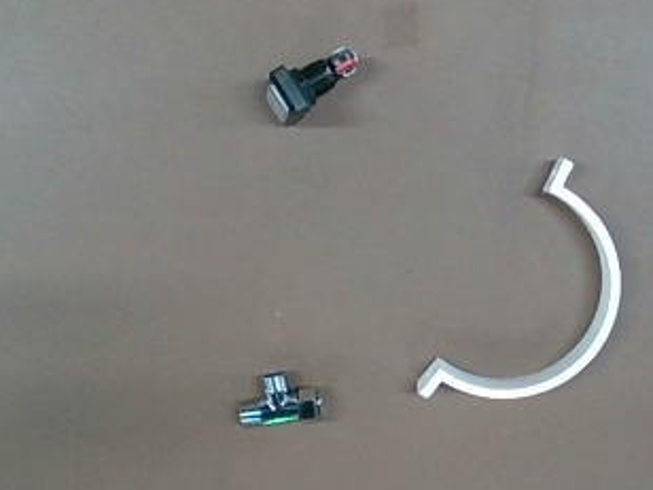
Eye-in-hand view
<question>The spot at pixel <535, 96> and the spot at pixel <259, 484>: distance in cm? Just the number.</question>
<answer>35.0</answer>
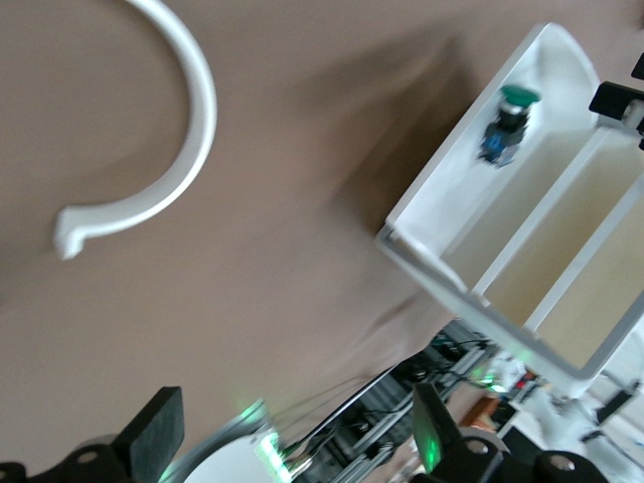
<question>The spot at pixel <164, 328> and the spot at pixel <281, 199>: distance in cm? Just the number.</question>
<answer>17.5</answer>
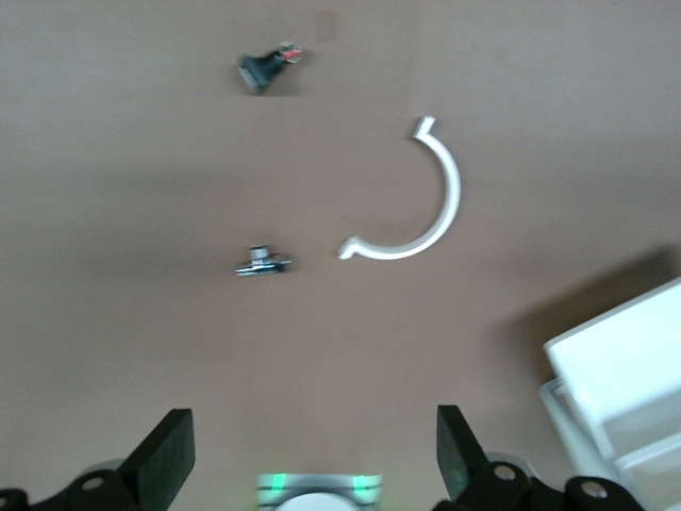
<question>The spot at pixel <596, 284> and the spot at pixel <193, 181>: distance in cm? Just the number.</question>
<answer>54.7</answer>
